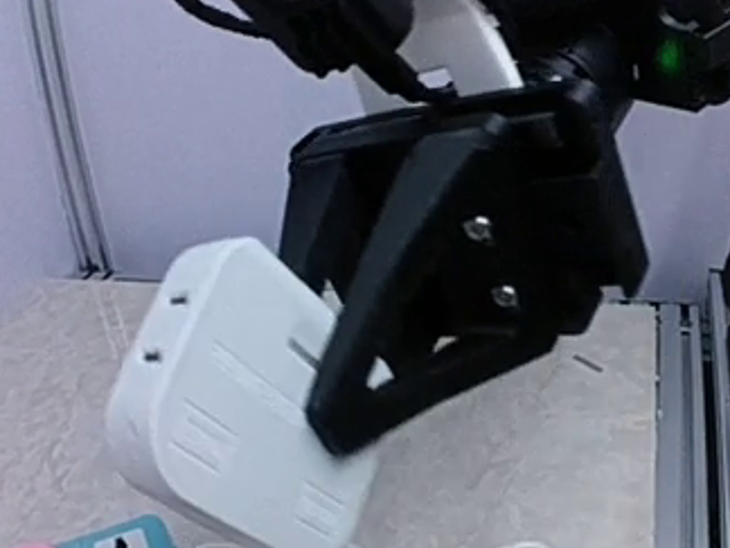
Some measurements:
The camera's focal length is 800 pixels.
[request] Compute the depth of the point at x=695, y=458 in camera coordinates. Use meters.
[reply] 0.525 meters
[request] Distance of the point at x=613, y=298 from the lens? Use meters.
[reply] 0.737 meters
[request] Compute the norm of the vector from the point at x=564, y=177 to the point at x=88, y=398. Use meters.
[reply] 0.589 meters
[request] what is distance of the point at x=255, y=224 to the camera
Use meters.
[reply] 0.904 meters
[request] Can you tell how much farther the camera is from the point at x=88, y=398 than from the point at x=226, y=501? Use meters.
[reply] 0.535 meters
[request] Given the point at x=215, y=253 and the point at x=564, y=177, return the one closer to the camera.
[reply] The point at x=215, y=253
